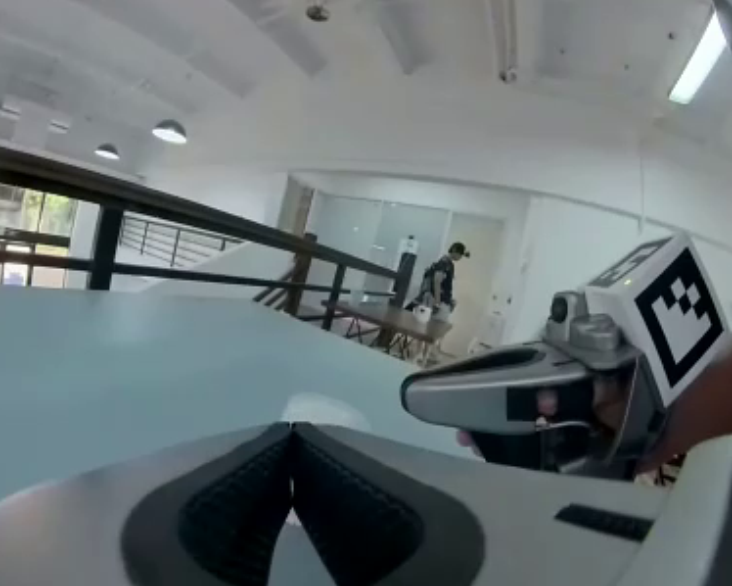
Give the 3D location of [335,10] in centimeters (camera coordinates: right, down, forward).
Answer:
(-14.2, -315.0, 253.1)

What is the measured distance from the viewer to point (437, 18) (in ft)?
8.128

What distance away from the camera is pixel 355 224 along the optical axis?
5662 mm

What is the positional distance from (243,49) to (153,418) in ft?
16.335

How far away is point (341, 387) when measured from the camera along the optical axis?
490 mm

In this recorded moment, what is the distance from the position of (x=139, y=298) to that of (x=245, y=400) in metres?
0.447

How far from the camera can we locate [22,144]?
2720mm

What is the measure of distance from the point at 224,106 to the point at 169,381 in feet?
19.674

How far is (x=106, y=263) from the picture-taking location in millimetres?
568

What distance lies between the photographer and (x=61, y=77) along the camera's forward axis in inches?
101.48

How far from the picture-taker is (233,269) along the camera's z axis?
291.8 cm

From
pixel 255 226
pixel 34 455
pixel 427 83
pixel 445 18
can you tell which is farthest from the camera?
pixel 427 83

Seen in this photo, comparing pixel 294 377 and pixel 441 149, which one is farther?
pixel 441 149

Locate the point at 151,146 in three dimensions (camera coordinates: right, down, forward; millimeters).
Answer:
(-4927, -3560, 5286)

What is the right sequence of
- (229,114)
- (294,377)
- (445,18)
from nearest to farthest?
(294,377)
(445,18)
(229,114)

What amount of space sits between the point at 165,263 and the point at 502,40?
6.379 meters

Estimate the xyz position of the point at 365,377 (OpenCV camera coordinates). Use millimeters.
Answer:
(1, 163, 571)

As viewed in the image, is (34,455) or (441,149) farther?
(441,149)

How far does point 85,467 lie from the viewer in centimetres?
14.2

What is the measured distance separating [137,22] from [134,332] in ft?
16.011

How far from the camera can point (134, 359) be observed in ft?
1.049

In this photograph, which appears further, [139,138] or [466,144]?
[139,138]

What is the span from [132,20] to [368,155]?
3.830m
